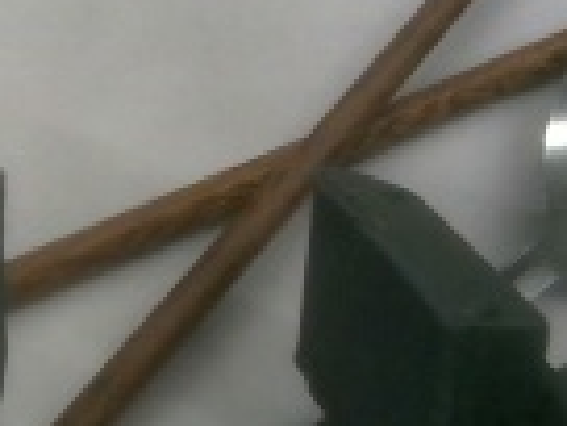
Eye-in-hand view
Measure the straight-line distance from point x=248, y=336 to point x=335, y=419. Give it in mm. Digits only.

41

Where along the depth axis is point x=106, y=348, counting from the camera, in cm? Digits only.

12.9

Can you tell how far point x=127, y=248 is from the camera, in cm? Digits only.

13.3

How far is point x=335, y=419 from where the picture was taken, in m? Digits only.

0.093

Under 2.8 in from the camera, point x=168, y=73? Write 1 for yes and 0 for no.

0

